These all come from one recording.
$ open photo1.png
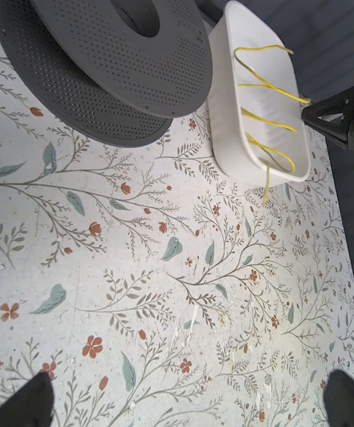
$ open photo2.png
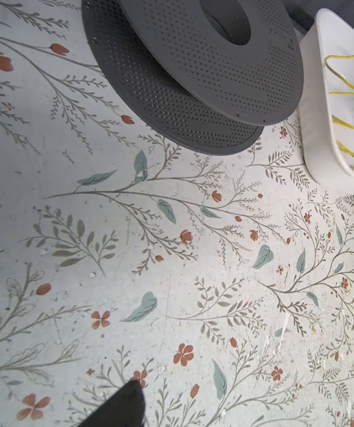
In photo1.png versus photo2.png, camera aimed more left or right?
Right
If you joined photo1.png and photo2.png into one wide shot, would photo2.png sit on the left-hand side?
Yes
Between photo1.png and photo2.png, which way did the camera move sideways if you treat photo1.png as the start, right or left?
Left
